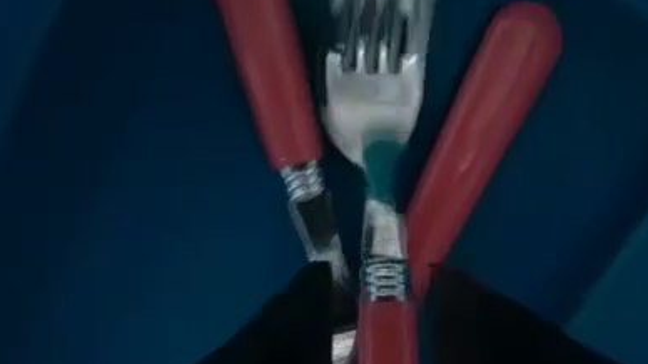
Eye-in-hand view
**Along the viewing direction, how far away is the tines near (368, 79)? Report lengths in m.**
0.128 m.

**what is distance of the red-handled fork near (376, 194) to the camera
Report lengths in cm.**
13.3 cm.

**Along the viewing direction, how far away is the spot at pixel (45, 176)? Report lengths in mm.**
146 mm.

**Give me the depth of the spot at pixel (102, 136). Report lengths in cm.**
14.4 cm.

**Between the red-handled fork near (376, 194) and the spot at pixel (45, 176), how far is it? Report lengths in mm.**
88 mm.

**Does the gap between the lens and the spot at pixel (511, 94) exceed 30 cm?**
No.

